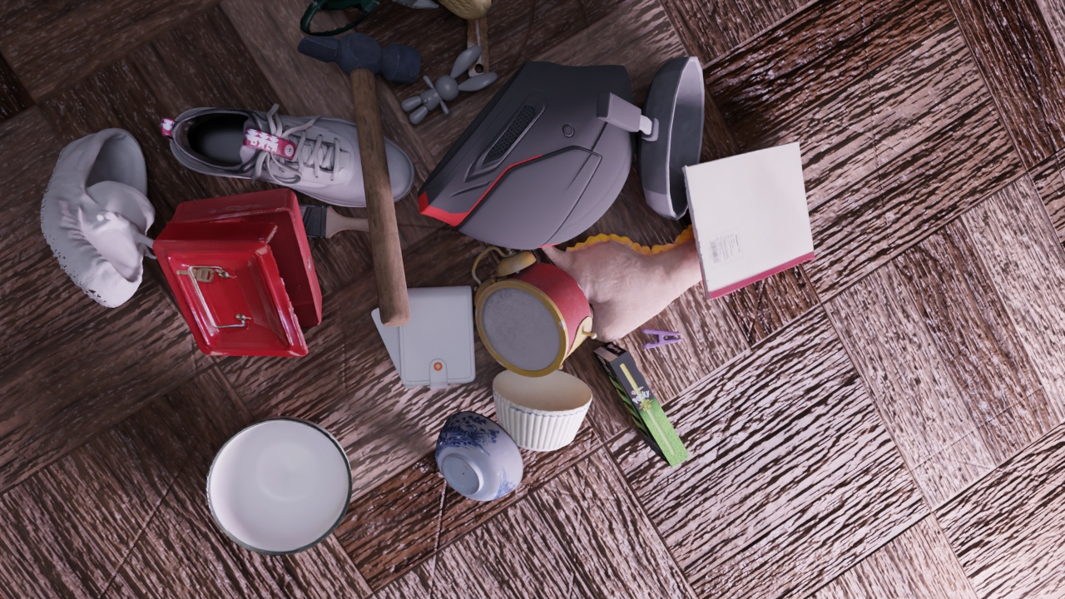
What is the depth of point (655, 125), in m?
0.752
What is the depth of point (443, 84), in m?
0.846
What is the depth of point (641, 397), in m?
0.900
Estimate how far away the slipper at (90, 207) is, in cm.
74.2
